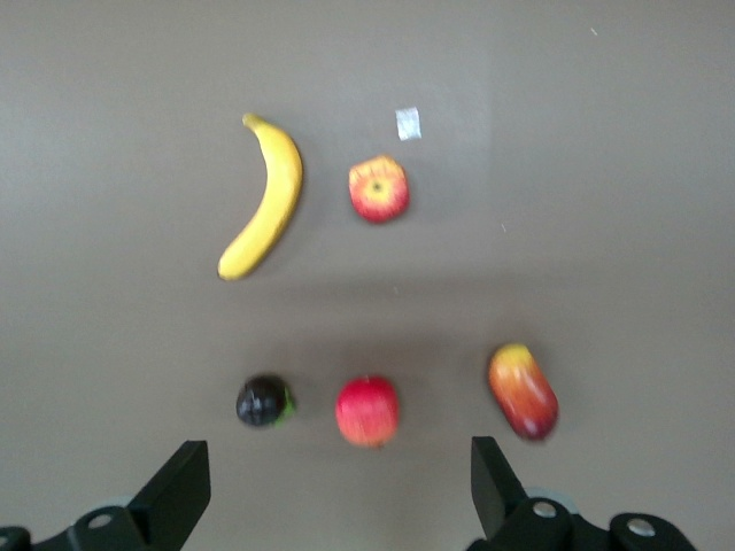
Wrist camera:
To reach the banana, which way would the apple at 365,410 need to slide across the image, right or left? Answer: left
From the apple at 365,410, in which camera directions and by how much does the small dark purple fruit at 264,398 lie? Left/right, up/down, forward/back please. (in inches) Count right and up and forward as positive. Answer: [-4.7, +0.3, +0.7]
Fingers open to 2 inches. Is the apple narrow enough for them? Yes or no? Answer: No.
Given a maximum jaw aperture of 4 inches, is the small dark purple fruit at 264,398 narrow enough to be grasped between the jaws? Yes or no? Answer: Yes.
